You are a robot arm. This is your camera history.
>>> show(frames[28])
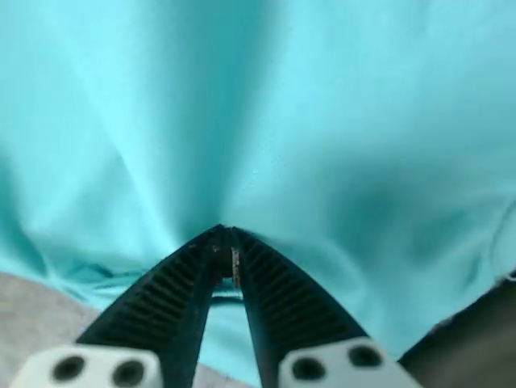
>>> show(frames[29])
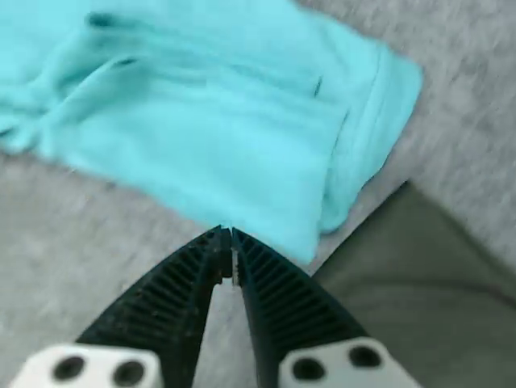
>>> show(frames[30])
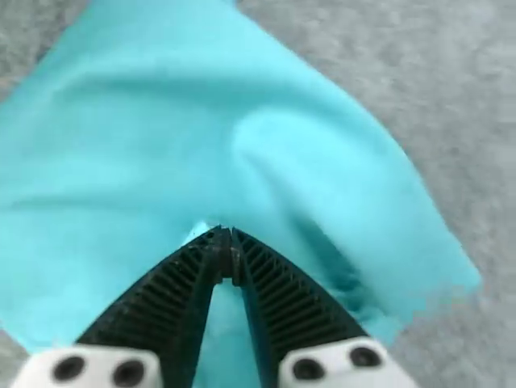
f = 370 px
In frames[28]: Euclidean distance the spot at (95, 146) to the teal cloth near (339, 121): 0.077 m.
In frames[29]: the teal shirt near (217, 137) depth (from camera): 0.178 m.
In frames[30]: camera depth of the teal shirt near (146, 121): 0.141 m.
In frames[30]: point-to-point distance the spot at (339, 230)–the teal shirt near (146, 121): 0.089 m.
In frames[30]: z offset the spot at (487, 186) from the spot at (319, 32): 0.027 m.
